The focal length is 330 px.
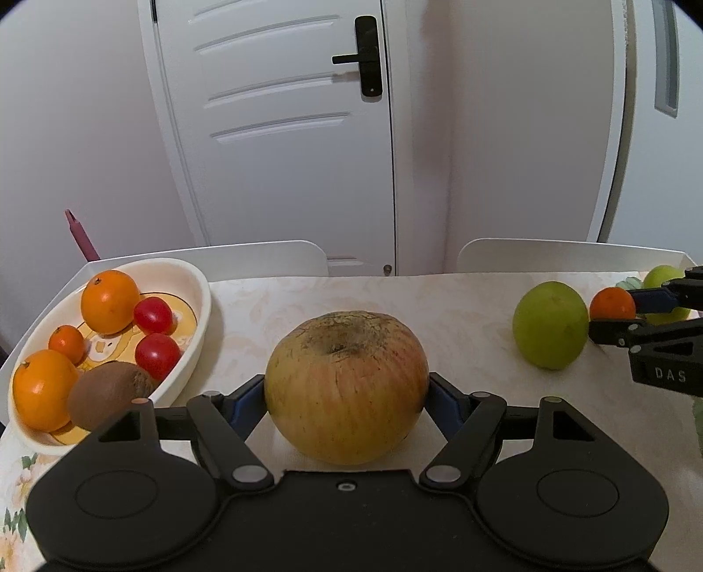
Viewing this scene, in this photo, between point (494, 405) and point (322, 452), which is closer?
point (494, 405)

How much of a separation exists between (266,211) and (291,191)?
133mm

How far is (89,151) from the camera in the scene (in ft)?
2.104

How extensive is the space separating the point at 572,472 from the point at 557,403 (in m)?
0.035

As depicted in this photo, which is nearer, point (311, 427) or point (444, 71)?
point (311, 427)

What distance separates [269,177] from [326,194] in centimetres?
21.7

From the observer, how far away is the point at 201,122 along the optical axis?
952mm

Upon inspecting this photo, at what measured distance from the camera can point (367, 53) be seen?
0.774 meters

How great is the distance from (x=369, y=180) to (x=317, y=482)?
3.671 ft

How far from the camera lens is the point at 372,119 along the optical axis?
934 millimetres

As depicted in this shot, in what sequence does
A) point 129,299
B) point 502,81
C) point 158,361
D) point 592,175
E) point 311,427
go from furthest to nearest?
point 502,81 > point 592,175 > point 129,299 > point 158,361 > point 311,427

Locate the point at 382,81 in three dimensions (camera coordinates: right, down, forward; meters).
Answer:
(0.107, -0.688, 0.838)

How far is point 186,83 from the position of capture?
33.55 inches

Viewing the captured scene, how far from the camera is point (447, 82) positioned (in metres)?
0.820

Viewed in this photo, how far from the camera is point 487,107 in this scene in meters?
0.561

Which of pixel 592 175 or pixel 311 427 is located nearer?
pixel 311 427

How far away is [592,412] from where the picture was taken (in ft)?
0.498

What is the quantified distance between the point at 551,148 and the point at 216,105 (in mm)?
1038

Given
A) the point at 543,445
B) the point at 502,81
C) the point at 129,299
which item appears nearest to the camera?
the point at 543,445

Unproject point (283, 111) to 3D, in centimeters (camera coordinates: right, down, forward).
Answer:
(-21.0, -63.7, 92.9)

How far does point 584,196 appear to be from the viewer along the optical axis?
294mm

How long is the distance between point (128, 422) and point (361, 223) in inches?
45.99

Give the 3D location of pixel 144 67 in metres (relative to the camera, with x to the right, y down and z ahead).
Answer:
(-0.724, -0.847, 0.768)
